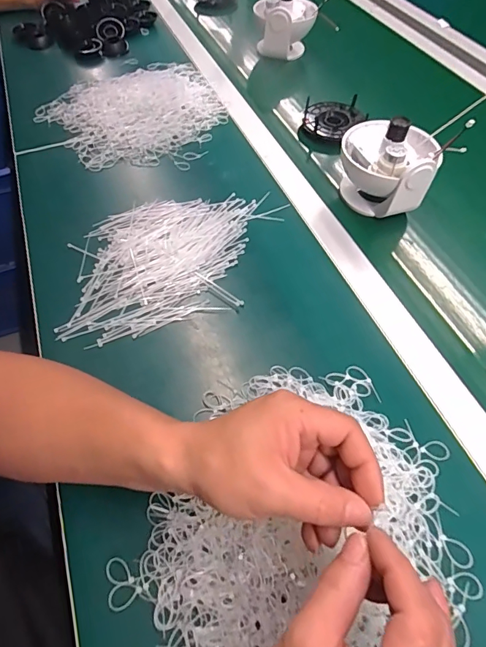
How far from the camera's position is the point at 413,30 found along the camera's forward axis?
803 millimetres

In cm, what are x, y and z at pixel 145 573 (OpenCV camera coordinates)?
(-7.5, 18.5, 34.6)

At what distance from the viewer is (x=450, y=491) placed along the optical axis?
0.393 m

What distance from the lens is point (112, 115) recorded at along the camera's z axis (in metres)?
0.616

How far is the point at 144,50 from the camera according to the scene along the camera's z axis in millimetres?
766

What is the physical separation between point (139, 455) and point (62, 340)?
202mm

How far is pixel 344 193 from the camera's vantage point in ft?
1.861

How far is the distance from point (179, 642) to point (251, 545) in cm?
7.8

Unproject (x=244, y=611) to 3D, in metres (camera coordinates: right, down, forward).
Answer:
(-0.001, 0.193, 0.324)

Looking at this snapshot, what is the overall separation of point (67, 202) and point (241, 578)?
466 mm

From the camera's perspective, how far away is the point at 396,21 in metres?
0.797

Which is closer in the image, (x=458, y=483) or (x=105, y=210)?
(x=458, y=483)

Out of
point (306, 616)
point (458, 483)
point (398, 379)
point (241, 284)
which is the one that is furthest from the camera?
point (241, 284)

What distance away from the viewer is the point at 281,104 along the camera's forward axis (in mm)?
778

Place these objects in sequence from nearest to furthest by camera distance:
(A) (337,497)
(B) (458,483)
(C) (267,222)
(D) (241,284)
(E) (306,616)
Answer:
1. (E) (306,616)
2. (A) (337,497)
3. (B) (458,483)
4. (D) (241,284)
5. (C) (267,222)

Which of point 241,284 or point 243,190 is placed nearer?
point 241,284

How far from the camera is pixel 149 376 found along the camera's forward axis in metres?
0.428

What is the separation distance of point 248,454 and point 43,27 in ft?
3.017

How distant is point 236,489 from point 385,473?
16.9cm

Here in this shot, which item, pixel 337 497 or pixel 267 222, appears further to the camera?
pixel 267 222

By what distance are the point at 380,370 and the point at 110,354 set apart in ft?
0.888

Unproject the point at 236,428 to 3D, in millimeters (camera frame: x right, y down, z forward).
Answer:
(-6, 65, 284)

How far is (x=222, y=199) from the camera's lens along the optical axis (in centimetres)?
54.9
